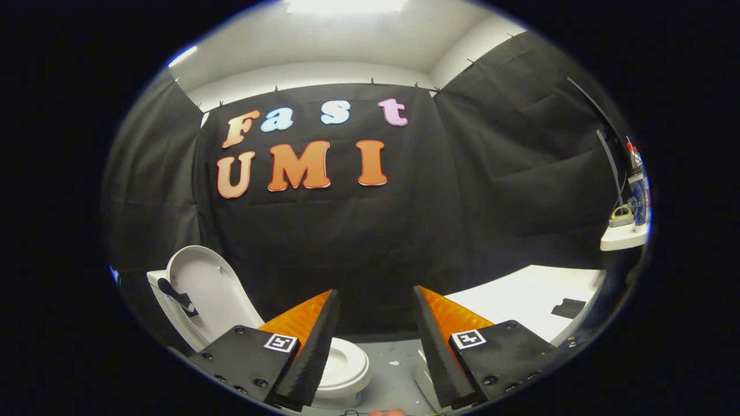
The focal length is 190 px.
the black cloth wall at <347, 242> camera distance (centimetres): 116.0
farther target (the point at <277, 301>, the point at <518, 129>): point at <277, 301>
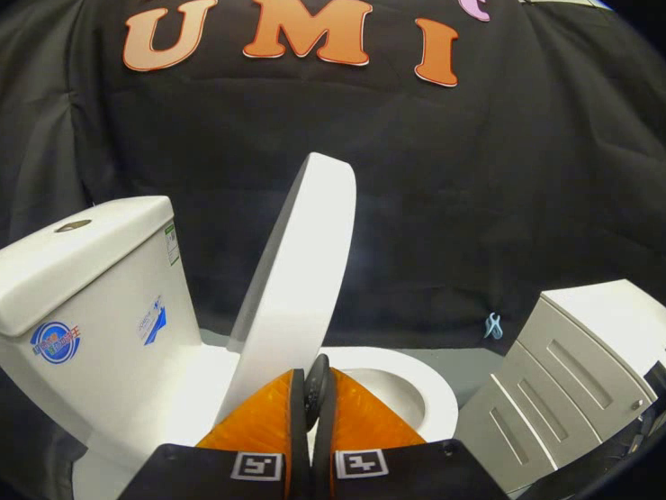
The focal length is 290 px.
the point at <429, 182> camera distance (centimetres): 106.0
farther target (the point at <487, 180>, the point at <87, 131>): point at <487, 180>
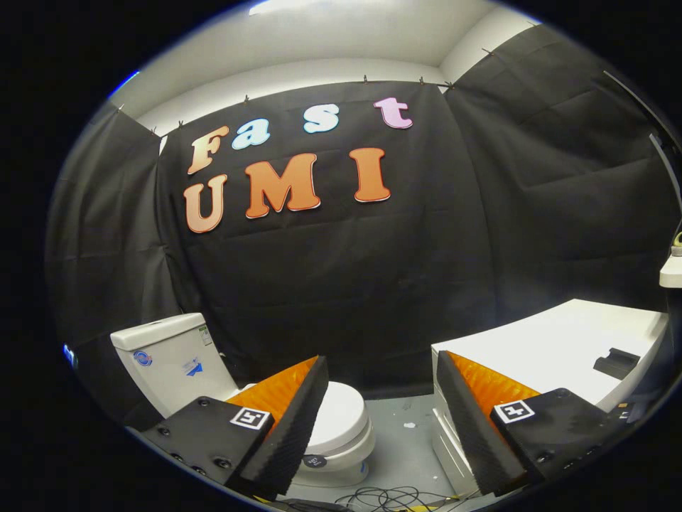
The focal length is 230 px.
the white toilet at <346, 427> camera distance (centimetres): 43.1
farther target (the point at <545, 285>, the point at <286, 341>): point at <286, 341>
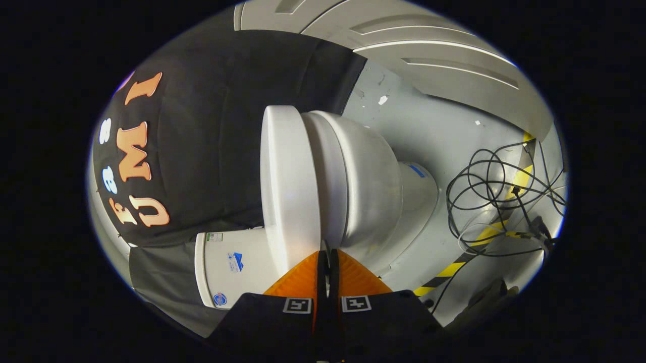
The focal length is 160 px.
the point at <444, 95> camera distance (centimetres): 37.2
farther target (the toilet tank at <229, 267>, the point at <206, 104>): point at <206, 104>
